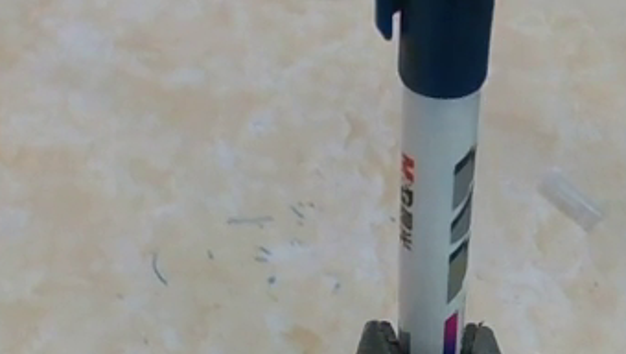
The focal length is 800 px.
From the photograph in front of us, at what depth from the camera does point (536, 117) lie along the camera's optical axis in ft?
1.619

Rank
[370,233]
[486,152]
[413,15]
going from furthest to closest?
[486,152] → [370,233] → [413,15]

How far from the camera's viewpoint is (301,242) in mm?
439

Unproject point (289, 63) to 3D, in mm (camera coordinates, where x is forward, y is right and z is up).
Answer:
(512, -12, 70)

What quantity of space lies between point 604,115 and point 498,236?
123 millimetres

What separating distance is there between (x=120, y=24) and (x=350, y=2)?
0.481 ft

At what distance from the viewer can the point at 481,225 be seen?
446 millimetres

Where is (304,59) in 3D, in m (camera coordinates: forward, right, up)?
(0.515, -0.003, 0.073)

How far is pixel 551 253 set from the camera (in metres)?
0.436

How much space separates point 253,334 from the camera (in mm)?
408

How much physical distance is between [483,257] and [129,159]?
205 millimetres

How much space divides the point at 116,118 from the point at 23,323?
0.433 feet

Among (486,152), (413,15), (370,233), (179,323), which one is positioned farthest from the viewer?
(486,152)

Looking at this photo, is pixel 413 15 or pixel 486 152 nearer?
pixel 413 15

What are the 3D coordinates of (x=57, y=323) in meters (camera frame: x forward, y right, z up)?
(0.410, -0.124, -0.073)

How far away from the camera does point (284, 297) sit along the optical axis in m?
0.420

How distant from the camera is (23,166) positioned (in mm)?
464

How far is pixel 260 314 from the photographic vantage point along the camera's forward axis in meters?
0.414

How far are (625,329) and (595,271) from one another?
0.121 ft

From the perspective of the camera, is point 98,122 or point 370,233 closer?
point 370,233

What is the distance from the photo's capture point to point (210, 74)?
1.661 ft
